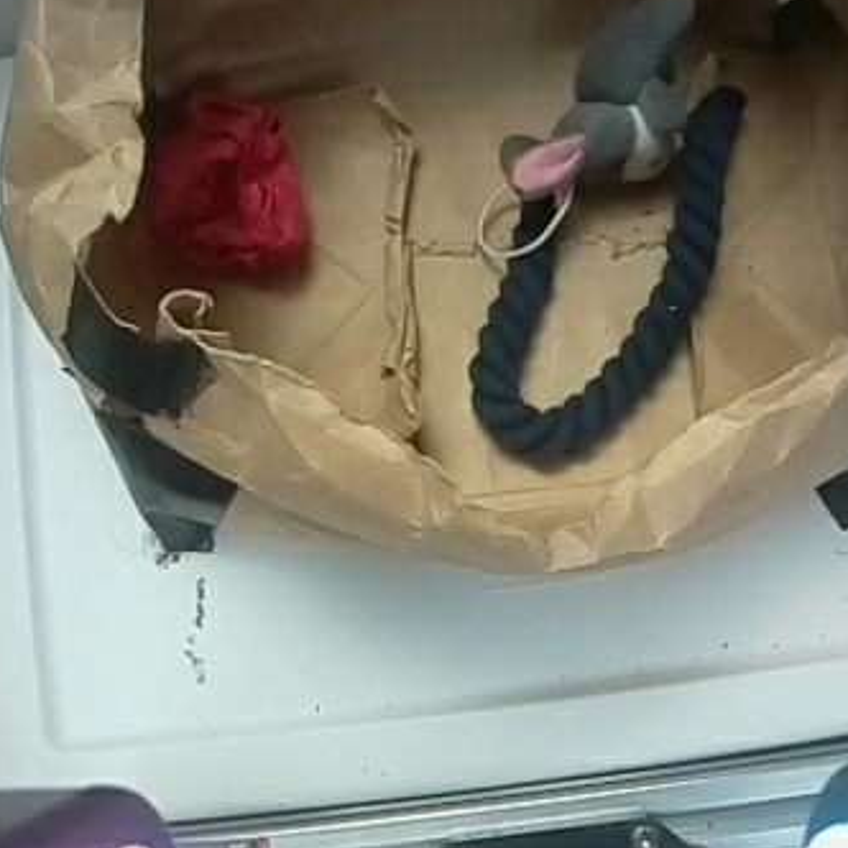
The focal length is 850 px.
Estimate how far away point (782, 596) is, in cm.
29.3
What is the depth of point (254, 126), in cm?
27.2
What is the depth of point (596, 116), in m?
0.274
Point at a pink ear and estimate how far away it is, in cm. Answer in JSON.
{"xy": [545, 167], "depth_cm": 27.5}
